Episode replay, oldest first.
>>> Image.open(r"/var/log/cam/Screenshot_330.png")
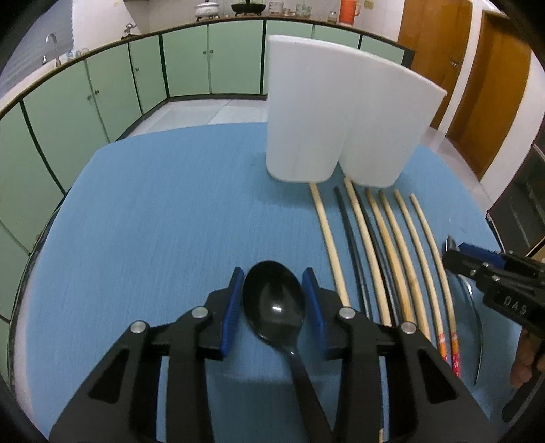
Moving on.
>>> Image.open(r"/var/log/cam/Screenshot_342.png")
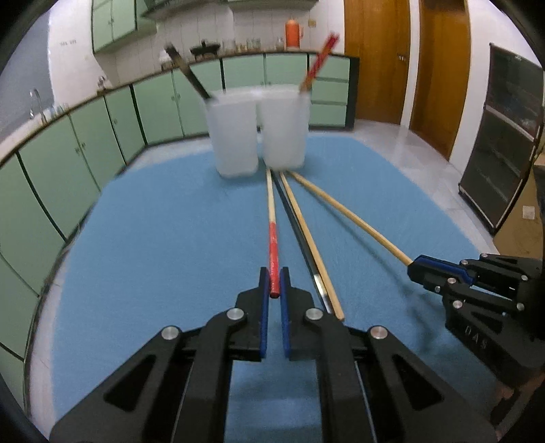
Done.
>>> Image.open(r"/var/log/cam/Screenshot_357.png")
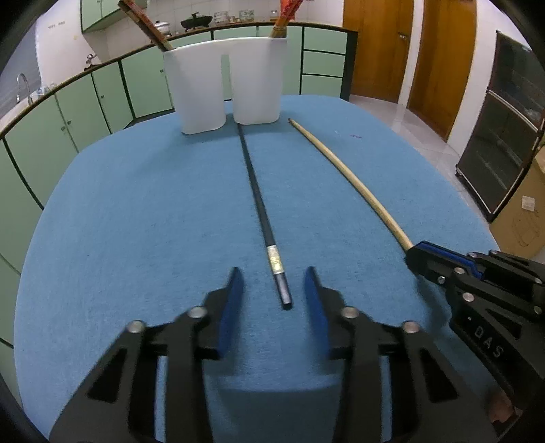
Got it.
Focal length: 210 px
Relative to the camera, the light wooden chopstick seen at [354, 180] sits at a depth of 173 millimeters.
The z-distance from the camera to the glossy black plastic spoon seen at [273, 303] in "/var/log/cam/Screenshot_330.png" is 100 millimeters.
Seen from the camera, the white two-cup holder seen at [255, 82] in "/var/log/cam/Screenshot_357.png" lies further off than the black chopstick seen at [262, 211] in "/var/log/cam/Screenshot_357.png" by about 57 millimeters.
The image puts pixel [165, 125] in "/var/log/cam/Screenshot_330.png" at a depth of 1256 millimeters.
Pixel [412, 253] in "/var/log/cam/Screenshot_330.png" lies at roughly 146 millimeters from the camera.
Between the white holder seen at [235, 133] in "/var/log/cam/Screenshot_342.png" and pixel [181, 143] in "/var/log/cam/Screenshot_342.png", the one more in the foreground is the white holder seen at [235, 133] in "/var/log/cam/Screenshot_342.png".
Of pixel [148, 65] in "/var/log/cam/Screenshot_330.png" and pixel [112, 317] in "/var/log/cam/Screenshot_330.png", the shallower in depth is pixel [112, 317] in "/var/log/cam/Screenshot_330.png".
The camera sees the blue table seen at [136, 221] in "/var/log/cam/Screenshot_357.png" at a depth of 149 millimeters.
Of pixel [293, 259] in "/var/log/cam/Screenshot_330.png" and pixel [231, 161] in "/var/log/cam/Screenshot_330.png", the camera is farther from pixel [231, 161] in "/var/log/cam/Screenshot_330.png".
